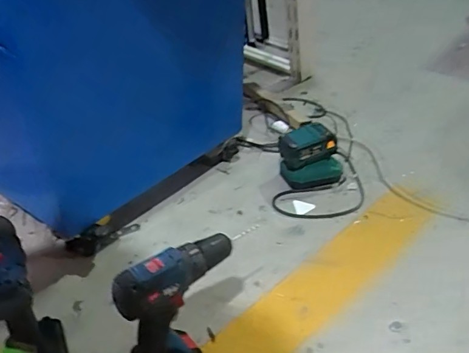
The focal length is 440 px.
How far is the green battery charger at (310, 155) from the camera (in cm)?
99.8
